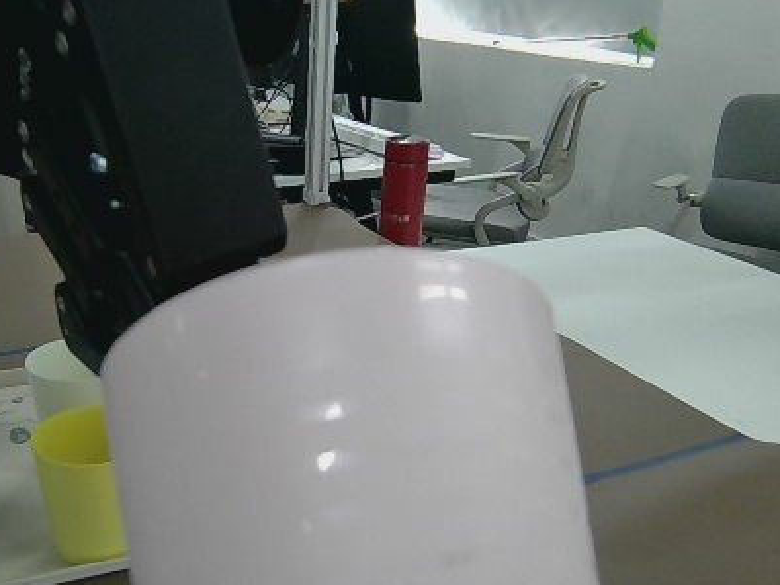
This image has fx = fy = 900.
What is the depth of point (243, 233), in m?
0.194
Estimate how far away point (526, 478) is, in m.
0.141
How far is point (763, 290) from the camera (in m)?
1.408
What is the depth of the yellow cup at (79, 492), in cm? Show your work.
Actual span ≈ 9.6 cm
Opposite edges: (64, 412), (92, 560)
Apparent span = √((92 − 64)² + (560 − 412)²) = 151 px
Distance = focal length × actual span ÷ apparent span = 900 × 9.6 ÷ 151 = 57.2 cm
